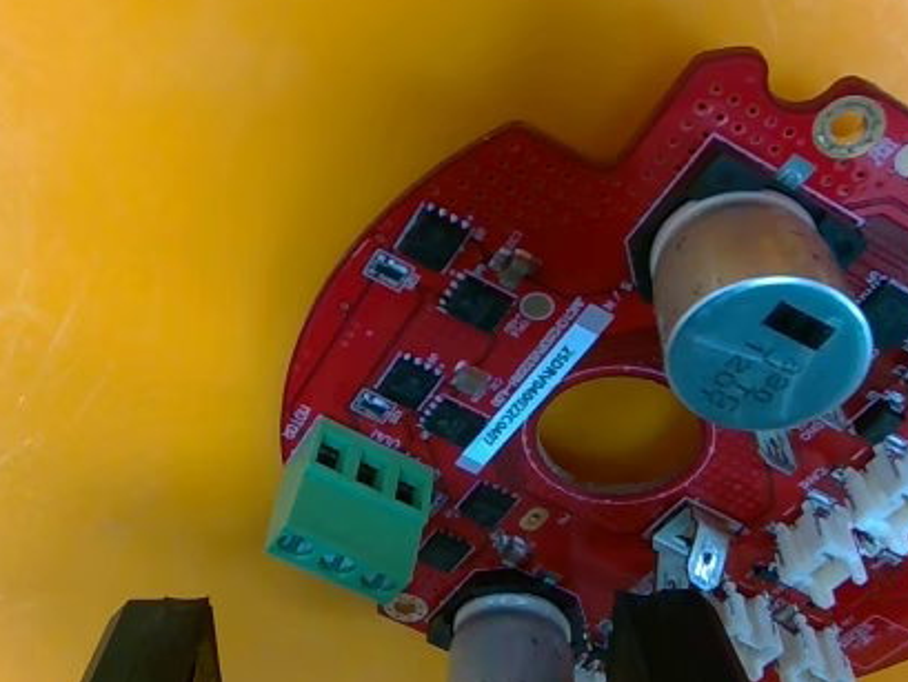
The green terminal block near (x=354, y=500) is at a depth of 96 mm.
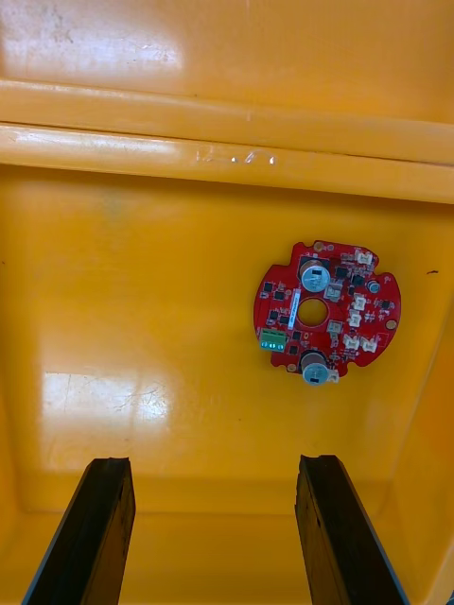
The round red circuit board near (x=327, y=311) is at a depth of 235 mm.
